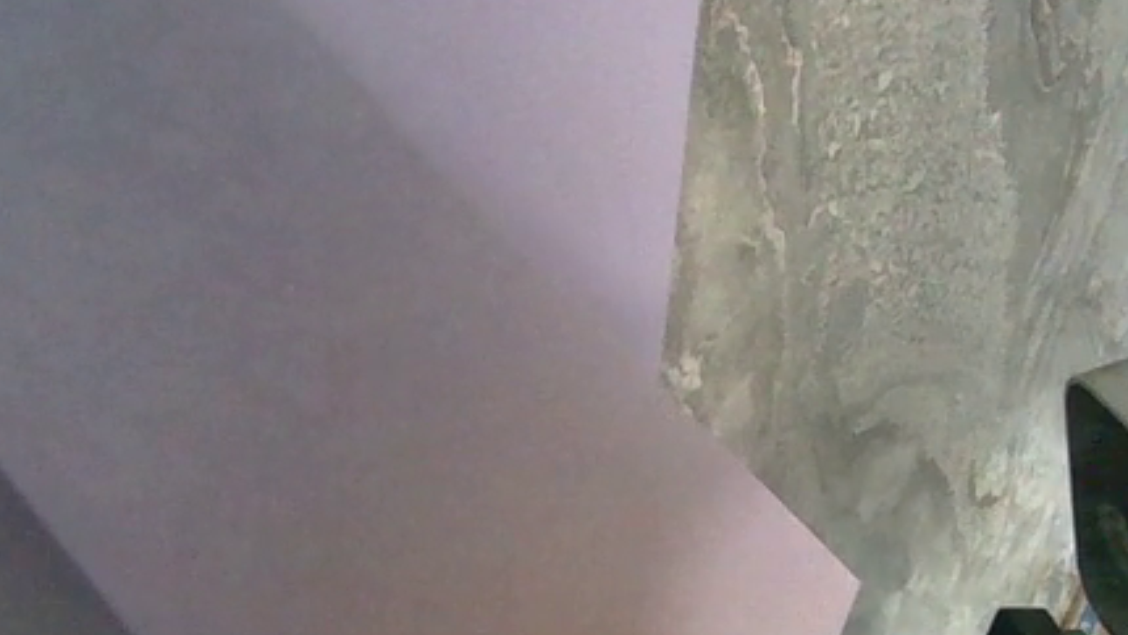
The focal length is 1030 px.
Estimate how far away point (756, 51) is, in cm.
10.5
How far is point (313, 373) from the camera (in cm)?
6.5
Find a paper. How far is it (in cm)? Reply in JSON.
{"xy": [394, 507], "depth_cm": 7.2}
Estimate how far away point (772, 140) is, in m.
0.11
